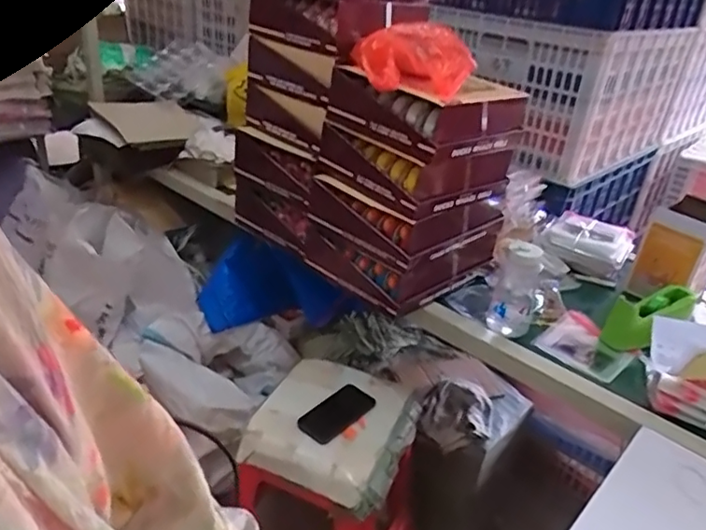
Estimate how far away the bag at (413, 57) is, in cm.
110.2
